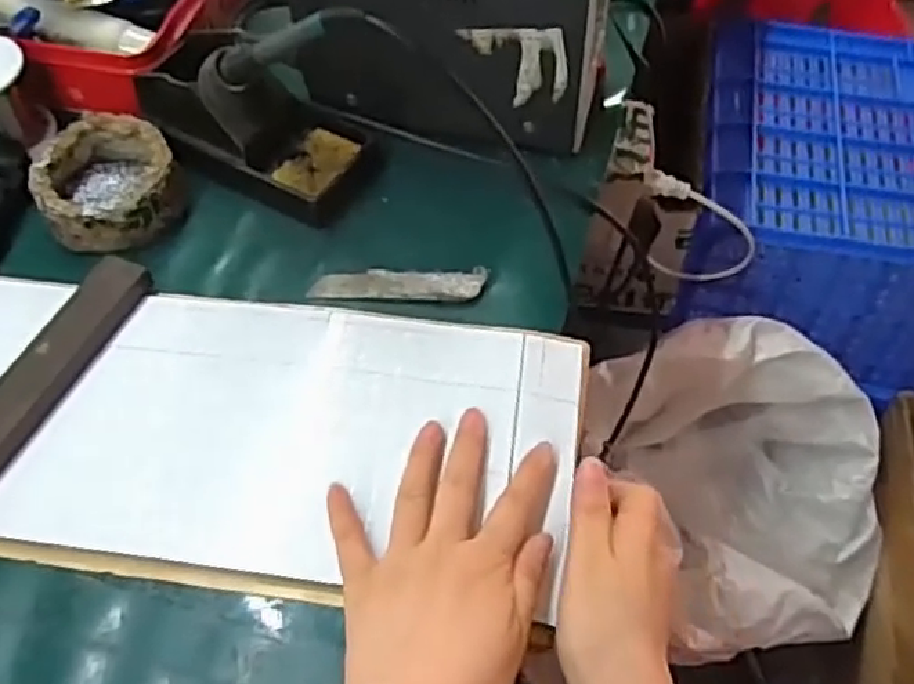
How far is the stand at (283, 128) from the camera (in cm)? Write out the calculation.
Opposite edges: (164, 62), (351, 203)
Real size: about 14.9 cm
Apparent size = sqrt((351 - 164)^2 + (203 - 62)^2) = 234 px
Focal length: about 890 px
Depth = focal length * real size / apparent size = 890 * 14.9 / 234 = 56.7 cm
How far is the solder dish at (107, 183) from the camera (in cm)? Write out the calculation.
Opposite edges: (27, 183), (185, 183)
Real size: about 10.0 cm
Apparent size = 185 - 27 = 158 px
Depth = focal length * real size / apparent size = 890 * 10.0 / 158 = 56.3 cm
